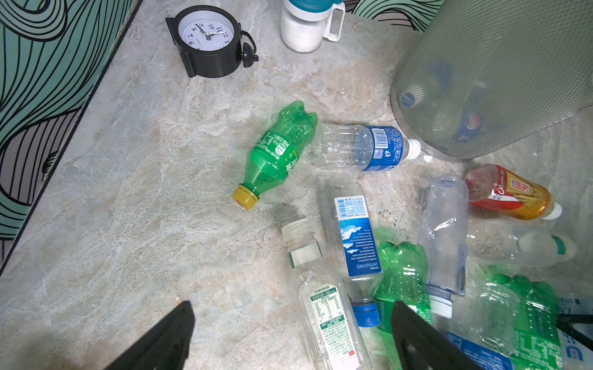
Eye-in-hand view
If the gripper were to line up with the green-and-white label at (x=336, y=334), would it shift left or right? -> right
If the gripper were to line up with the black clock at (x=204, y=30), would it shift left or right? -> left
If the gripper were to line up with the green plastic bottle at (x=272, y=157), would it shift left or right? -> left
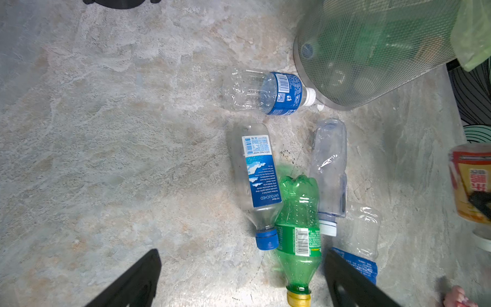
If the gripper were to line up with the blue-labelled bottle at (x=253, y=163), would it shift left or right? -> right
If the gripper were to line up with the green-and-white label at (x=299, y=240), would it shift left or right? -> right
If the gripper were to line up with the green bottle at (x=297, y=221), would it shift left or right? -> right
